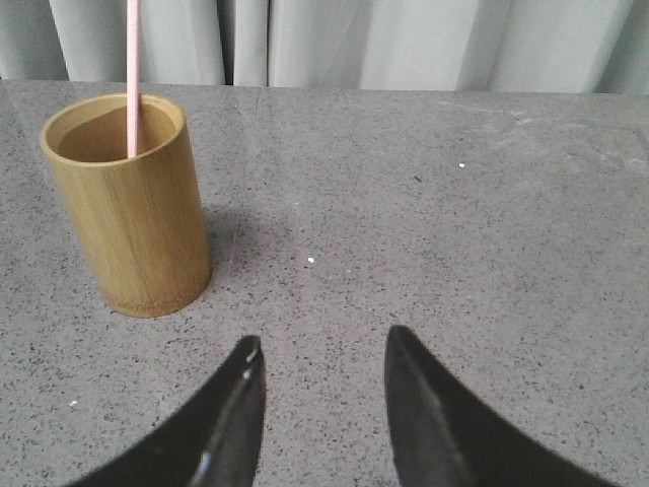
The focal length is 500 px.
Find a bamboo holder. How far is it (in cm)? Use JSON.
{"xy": [133, 203], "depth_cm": 27.9}
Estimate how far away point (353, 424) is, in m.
0.296
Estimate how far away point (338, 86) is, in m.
0.652
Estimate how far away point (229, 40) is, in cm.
59.6
